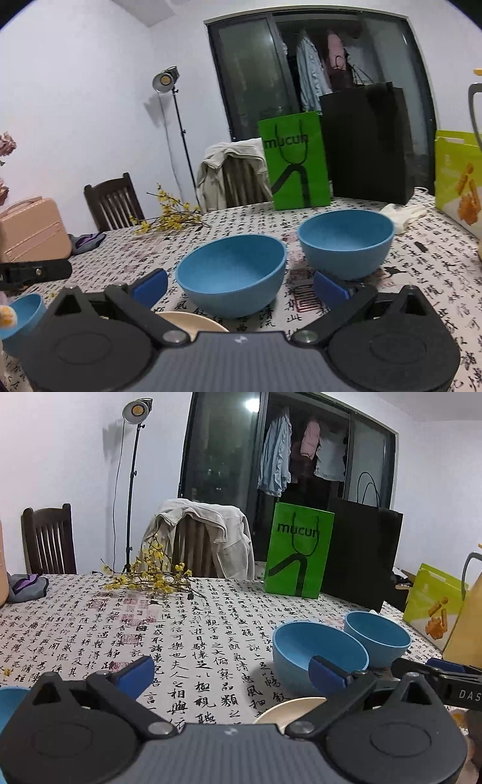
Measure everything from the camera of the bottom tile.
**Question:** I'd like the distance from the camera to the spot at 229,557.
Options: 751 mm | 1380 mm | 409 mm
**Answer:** 1380 mm

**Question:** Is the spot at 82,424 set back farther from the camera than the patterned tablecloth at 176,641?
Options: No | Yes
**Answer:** Yes

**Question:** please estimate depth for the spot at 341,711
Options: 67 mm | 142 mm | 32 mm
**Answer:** 67 mm

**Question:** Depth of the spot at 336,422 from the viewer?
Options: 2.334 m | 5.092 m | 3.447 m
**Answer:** 2.334 m

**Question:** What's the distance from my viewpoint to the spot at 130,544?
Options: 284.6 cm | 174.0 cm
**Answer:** 174.0 cm

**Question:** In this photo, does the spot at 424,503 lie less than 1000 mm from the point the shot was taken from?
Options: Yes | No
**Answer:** No

